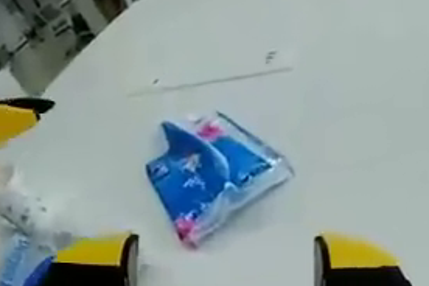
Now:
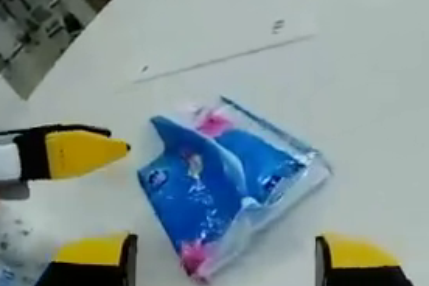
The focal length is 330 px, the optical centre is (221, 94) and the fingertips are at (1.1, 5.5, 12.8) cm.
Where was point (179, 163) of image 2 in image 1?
[181, 160]
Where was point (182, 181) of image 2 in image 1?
[182, 173]
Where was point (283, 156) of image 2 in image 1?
[259, 159]
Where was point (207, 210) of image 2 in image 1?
[200, 196]
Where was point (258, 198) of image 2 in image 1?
[236, 184]
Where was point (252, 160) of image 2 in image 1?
[235, 160]
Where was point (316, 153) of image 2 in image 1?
[282, 158]
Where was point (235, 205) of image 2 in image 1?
[219, 189]
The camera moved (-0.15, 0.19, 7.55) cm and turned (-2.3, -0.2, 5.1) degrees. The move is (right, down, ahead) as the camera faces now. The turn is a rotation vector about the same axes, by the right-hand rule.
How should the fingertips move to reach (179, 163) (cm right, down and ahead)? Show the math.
In image 1: (181, 160)
Lens distortion: too large to triangulate
Depth by eye ≈ 25.4 cm
Right of the camera = (x - centre x) · depth / focal length = (179 - 221) · 25.4 / 330 = -3.2 cm
Down from the camera = (y - centre y) · depth / focal length = (163 - 94) · 25.4 / 330 = 5.3 cm
Offset = (right, down, depth) - fingertips = (-3.2, 5.3, 25.4) - (1.1, 5.5, 12.8) = (-4.3, -0.2, 12.6) cm
Between the fingers? no
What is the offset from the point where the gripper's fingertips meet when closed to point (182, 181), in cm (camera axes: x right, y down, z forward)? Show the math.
In image 1: (182, 173)
Lens distortion: small
Without the rotation = (182, 173) rotated by (2.3, 0.2, -5.1) degrees = (190, 162)
Parallax in y = 162 - 181 = -19 px
Pixels from centre = 162 - 94 = 68 px
Depth = (focal length · move down - pixels from centre · move ahead) / parallax = (330 · 0.19 - 68 · 7.55) / (-19) = (62.7 - 513.4) / (-19) = -450.7 / (-19) = 23.7 cm
Right of the camera ≈ -2.9 cm
Down from the camera ≈ 6.4 cm
Offset = (right, down, depth) - fingertips = (-2.9, 6.4, 23.7) - (1.1, 5.5, 12.8) = (-4.0, 0.9, 10.9) cm
Between the fingers? no
